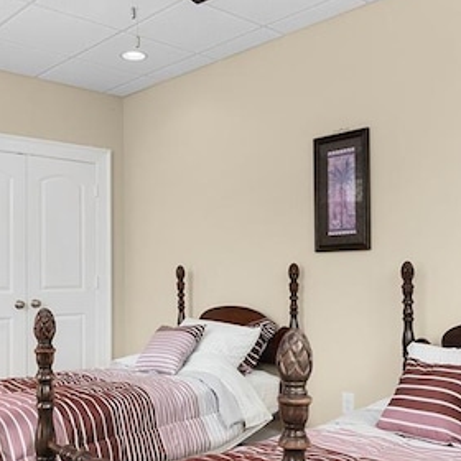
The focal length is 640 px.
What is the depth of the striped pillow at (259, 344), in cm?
416.4
